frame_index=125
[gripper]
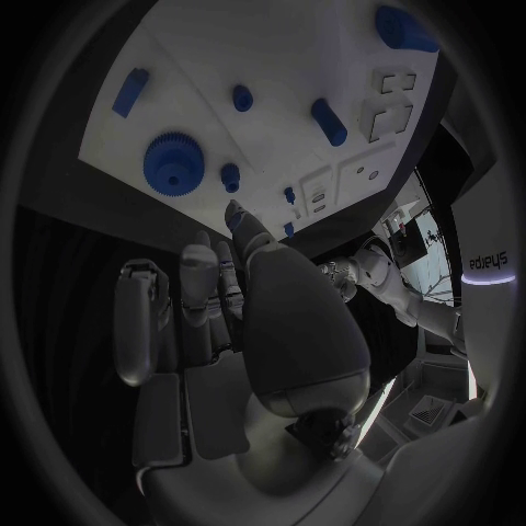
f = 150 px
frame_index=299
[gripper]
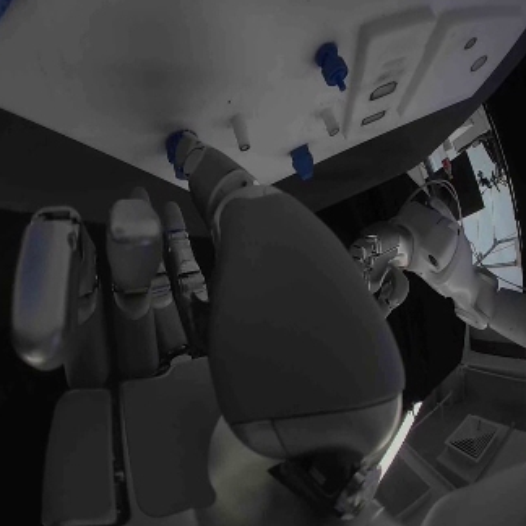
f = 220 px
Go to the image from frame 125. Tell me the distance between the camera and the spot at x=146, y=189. 5.1 inches from the camera.
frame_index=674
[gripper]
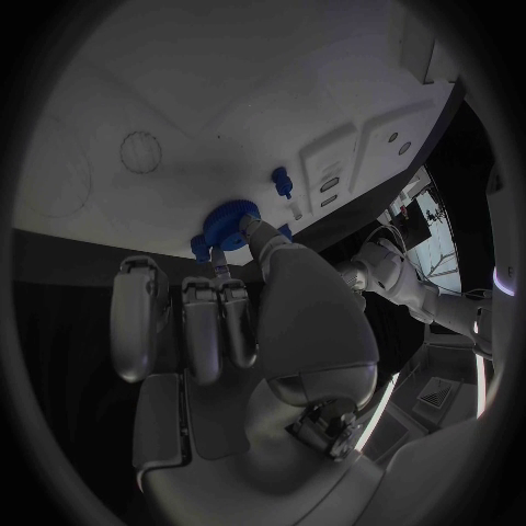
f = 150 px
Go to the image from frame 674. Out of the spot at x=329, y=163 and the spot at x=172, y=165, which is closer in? The spot at x=172, y=165 is the nearer one.
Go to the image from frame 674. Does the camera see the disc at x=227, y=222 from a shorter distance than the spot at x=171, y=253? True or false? True
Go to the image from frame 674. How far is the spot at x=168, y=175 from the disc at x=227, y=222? I'd say 2.4 inches.
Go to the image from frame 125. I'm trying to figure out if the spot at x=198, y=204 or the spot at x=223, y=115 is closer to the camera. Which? Going with the spot at x=223, y=115.
